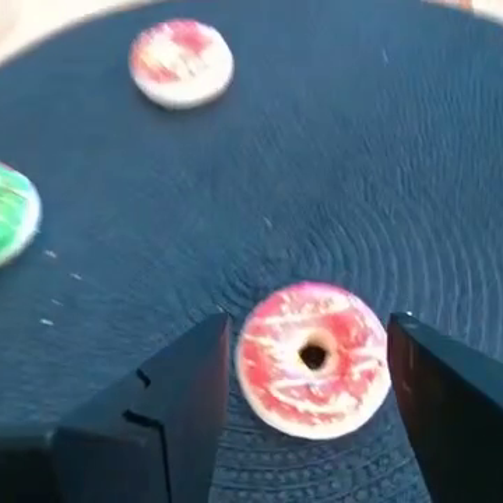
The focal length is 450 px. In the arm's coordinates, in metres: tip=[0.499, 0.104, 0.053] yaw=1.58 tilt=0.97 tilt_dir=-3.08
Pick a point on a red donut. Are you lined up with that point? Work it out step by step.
Red donut: at (310, 355)
Going straight down, the gripper lands at: (313, 380)
Error right in the image ≈ -0.001 m
Error up in the image ≈ 0.009 m
Image right, in the arm's axes = (cos(yaw), sin(yaw)) = (cos(1.58), sin(1.58)) = (-0.009, 1.000)
Image up, in the arm's axes = (-sin(yaw), cos(yaw)) = (-1.000, -0.009)
Move = error right × image right + error up × image up = -0.001 × (-0.009, 1.000) + 0.009 × (-1.000, -0.009) = (-0.009, -0.001) m
Goal = tip + move = (0.499, 0.104) + (-0.009, -0.001) = (0.490, 0.103) m
Length of the move = √((-0.009)² + (-0.001)²) = 0.009 m
Lined up (within 0.02 m)? 0.009 < 0.02, so yes
